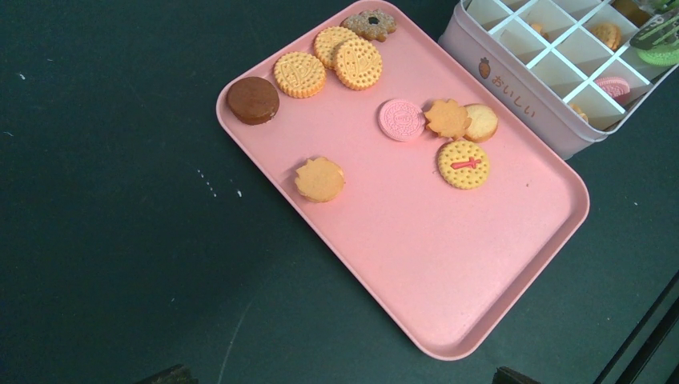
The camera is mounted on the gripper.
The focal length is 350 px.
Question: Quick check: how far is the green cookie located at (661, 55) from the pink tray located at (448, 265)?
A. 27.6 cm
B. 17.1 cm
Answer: A.

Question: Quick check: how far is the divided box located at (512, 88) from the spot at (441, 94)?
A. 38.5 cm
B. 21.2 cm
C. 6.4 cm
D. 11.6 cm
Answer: C.

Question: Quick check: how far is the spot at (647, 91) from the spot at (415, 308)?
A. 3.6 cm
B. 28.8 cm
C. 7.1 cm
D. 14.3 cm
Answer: B.

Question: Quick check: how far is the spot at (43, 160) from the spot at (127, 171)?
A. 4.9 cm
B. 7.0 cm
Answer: B.

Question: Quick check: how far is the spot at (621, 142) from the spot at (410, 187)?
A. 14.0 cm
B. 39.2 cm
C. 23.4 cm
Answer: C.

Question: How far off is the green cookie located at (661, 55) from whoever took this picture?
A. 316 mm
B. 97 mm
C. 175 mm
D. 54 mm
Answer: A.

